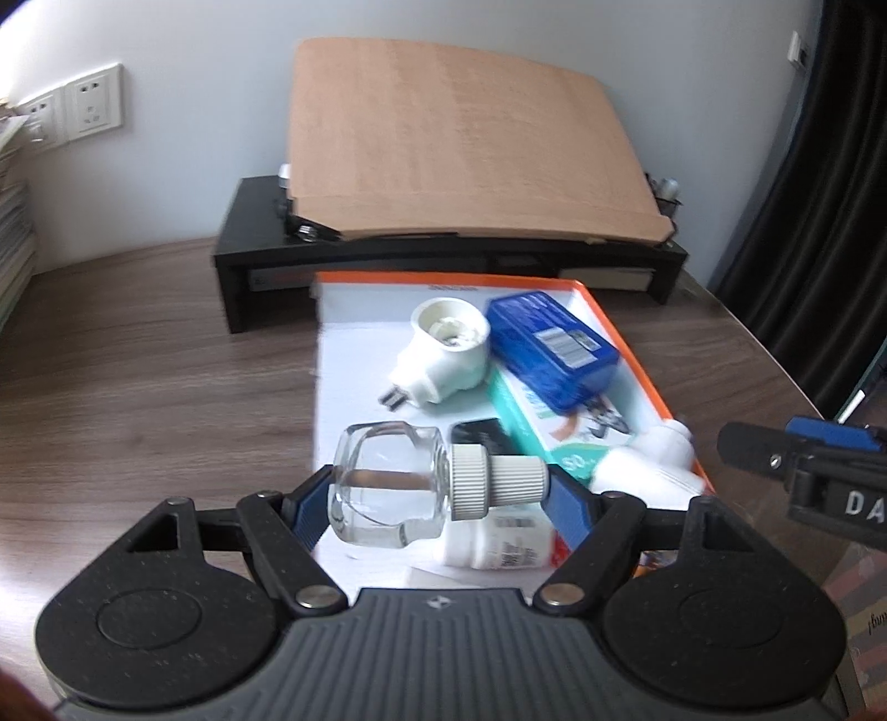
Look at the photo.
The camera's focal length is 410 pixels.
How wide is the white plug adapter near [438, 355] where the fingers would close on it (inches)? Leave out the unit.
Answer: 2.3
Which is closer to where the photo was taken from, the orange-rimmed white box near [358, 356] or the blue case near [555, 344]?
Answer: blue case
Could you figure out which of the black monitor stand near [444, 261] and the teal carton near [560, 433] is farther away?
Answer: black monitor stand
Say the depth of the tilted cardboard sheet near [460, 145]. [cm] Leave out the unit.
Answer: 34.1
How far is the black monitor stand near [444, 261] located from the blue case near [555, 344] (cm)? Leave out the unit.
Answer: 15.1
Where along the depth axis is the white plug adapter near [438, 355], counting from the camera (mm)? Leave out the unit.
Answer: 261
